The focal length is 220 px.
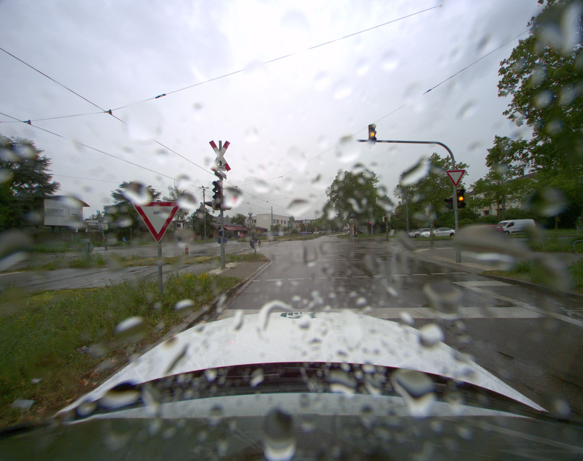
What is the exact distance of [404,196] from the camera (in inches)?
1580

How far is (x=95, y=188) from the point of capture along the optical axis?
11.8 ft

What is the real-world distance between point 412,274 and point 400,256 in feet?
15.8

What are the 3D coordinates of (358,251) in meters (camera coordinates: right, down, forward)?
(4.30, 1.50, 14.98)

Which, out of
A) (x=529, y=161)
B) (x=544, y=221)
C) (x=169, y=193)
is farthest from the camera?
(x=544, y=221)

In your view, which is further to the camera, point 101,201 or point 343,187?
point 343,187

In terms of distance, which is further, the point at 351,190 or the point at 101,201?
the point at 351,190

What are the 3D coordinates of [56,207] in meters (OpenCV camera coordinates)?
(-45.25, -4.12, 41.32)

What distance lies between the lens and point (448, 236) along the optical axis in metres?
29.9

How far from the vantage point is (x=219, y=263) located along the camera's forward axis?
34.3 feet

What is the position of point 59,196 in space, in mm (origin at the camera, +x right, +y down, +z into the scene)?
(-45657, -6247, 42279)

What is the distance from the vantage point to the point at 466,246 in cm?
1499

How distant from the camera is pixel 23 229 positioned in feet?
115

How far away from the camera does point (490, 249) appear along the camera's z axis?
12.5 metres

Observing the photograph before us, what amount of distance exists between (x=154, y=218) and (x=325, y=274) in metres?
5.37

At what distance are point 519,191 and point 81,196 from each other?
5602 cm

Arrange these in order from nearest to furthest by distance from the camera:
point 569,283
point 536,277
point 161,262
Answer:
point 569,283 → point 536,277 → point 161,262

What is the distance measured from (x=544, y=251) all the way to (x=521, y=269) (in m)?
6.45

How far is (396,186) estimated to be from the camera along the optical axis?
41.4m

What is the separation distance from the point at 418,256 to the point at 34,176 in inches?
2189

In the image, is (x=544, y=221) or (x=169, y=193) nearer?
(x=169, y=193)

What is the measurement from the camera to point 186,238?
46.4 m

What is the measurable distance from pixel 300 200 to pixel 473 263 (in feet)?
93.6
